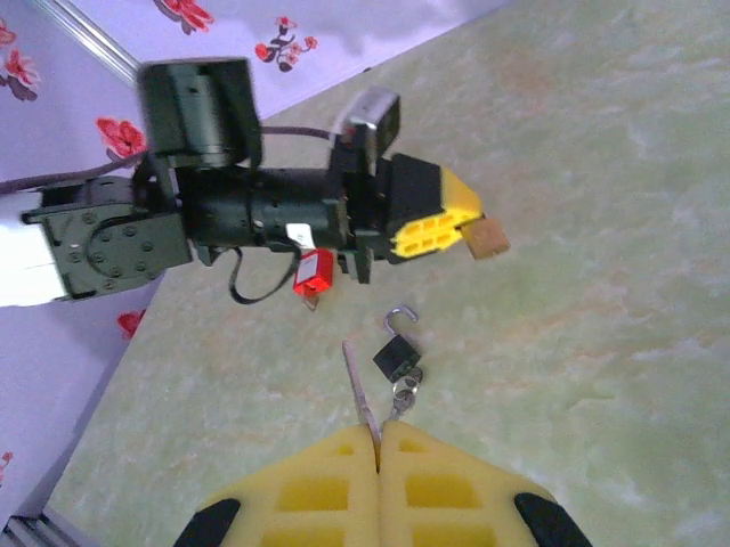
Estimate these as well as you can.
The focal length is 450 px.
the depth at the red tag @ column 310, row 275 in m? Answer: 0.470
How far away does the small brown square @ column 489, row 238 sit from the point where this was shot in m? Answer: 0.291
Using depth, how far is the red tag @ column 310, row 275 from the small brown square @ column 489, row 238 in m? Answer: 0.229
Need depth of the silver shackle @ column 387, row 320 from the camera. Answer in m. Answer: 0.400
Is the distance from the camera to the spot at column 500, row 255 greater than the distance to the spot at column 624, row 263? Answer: yep
